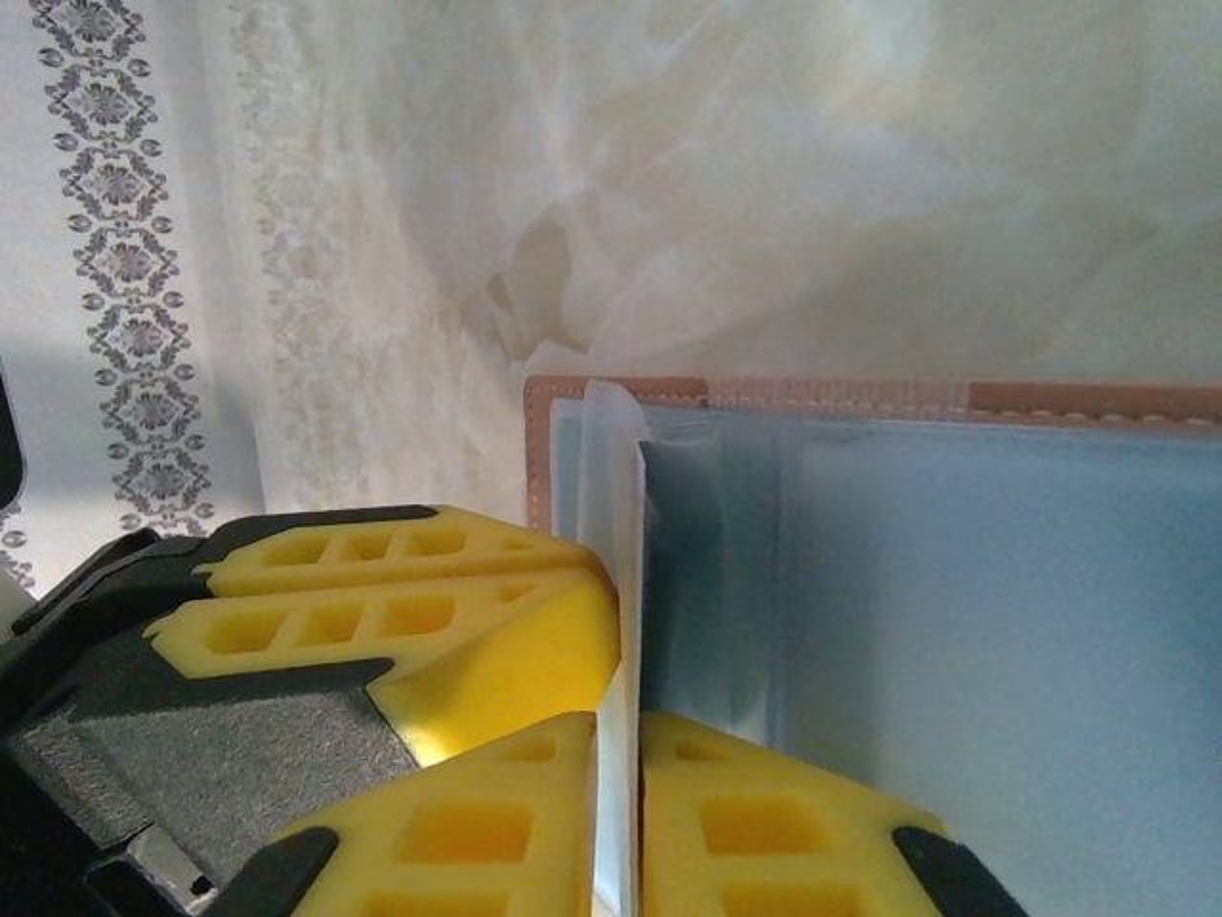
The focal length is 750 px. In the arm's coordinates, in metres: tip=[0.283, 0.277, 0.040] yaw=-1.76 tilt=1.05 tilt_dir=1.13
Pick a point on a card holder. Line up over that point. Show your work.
Card holder: at (965, 616)
Where the gripper would land: (772, 694)
Error right in the image ≈ 0.028 m
Error up in the image ≈ 0.023 m
Image right, in the arm's axes = (cos(yaw), sin(yaw)) = (cos(-1.76), sin(-1.76)) = (-0.188, -0.982)
Image up, in the arm's axes = (-sin(yaw), cos(yaw)) = (0.982, -0.188)
Move = error right × image right + error up × image up = 0.028 × (-0.188, -0.982) + 0.023 × (0.982, -0.188) = (0.017, -0.032) m
Target = tip + move = (0.283, 0.277) + (0.017, -0.032) = (0.300, 0.245) m
Distance to move = √(0.017² + (-0.032)²) = 0.036 m
Lined up before moving (within 0.02 m)? 0.036 ≥ 0.02, so no
